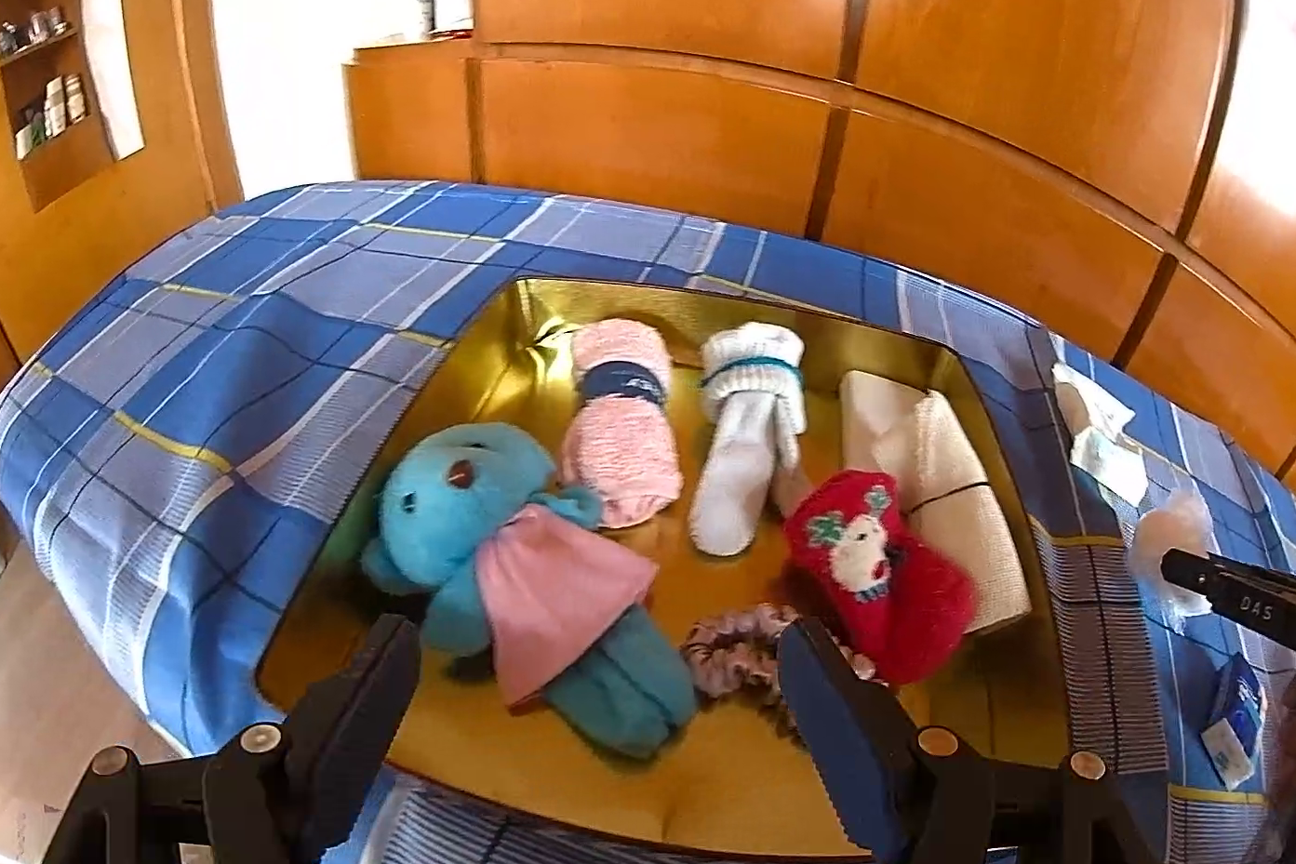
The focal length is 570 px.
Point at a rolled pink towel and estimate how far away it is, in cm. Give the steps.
Position in the image: (621, 422)
Endpoints: (569, 428), (667, 418)
Span in pixels = sqrt((667 - 569)^2 + (428 - 418)^2) = 99 px
Real span ≈ 4.4 cm
Depth = focal length * real span / span in pixels = 570 * 4.4 / 99 = 25.3 cm
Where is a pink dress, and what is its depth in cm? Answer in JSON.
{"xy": [510, 562], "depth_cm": 20.0}
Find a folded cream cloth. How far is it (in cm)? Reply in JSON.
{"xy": [956, 487], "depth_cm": 21.0}
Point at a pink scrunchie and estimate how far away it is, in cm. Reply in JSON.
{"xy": [738, 645], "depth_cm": 19.8}
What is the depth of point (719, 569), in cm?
24.2
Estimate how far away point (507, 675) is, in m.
0.19
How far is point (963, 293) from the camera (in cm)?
43.3
